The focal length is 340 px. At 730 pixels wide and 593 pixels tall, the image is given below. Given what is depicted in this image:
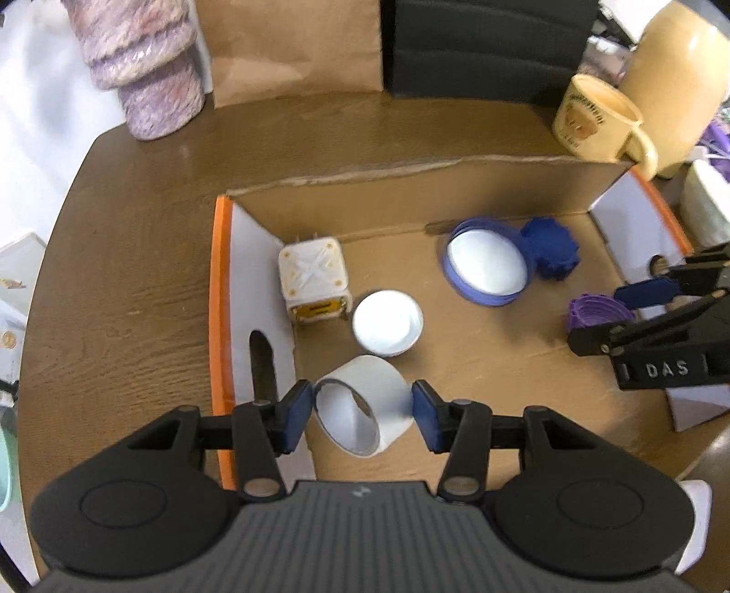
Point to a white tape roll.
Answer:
(362, 405)

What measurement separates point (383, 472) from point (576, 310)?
0.17 metres

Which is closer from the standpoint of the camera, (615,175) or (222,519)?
(222,519)

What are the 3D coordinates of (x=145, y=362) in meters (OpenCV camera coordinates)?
(-0.162, 0.043, 0.214)

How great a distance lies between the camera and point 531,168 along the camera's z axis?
21.1cm

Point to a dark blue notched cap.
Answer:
[552,248]

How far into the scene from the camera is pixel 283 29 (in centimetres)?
27.6

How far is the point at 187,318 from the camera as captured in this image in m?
0.23

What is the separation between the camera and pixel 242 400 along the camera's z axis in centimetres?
14.4

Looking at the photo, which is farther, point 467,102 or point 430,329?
point 467,102

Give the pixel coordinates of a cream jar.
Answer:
[675,77]

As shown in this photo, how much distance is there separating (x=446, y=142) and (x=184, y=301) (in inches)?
11.16

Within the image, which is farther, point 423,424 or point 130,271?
point 130,271

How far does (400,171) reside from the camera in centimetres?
20.1

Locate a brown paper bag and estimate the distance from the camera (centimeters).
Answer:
[292, 46], 29.4 centimeters

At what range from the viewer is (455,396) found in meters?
0.20

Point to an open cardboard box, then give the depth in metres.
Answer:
(410,178), 0.208 metres

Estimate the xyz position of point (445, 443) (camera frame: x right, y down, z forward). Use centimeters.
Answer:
(2.6, 4.4, 9.9)

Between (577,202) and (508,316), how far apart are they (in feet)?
0.45

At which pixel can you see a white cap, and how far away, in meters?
[388,324], 0.206 meters

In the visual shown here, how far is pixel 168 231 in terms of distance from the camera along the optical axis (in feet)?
0.87

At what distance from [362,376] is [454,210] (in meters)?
0.16

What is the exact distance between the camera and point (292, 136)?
1.030 ft
